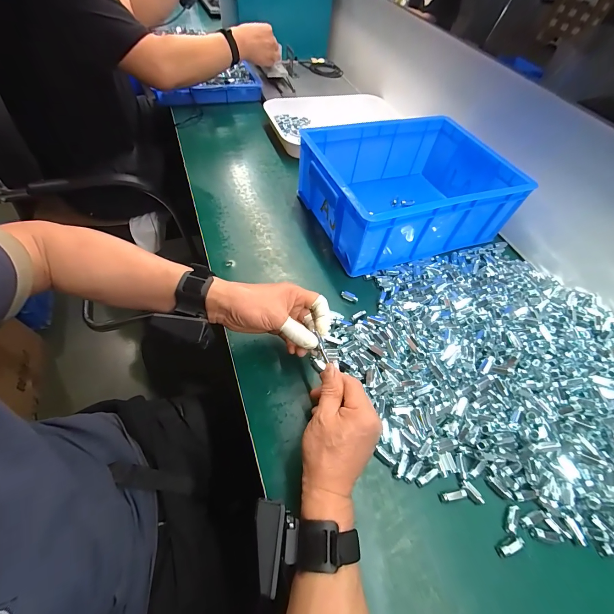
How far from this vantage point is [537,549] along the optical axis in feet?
1.07

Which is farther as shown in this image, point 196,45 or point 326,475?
point 196,45

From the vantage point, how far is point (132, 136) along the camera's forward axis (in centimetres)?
83.9

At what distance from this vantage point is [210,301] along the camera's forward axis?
354 millimetres

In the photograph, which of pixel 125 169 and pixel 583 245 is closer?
pixel 583 245

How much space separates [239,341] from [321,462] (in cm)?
20.3

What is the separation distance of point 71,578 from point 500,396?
46.8 cm

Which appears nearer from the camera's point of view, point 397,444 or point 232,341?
point 397,444

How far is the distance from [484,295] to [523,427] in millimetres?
194

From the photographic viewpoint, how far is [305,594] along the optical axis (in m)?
0.24

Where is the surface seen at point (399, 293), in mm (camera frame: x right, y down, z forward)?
(150, -23, 494)

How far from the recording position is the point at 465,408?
0.38m

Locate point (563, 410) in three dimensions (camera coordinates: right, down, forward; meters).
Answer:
(0.315, 0.127, 0.375)

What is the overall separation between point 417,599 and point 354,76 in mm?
1203

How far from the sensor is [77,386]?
3.784 feet

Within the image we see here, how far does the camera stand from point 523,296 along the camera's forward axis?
47.1cm

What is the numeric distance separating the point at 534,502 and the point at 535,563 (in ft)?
0.19

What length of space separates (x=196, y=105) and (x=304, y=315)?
0.76 metres

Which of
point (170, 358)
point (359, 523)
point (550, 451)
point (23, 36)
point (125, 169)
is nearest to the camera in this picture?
point (359, 523)

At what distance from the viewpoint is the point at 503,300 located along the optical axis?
462mm

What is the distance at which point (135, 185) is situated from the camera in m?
0.84

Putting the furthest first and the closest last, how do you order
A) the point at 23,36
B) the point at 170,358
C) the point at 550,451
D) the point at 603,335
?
the point at 170,358 > the point at 23,36 > the point at 603,335 > the point at 550,451

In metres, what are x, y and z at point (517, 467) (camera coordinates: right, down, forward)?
(0.248, 0.189, 0.360)
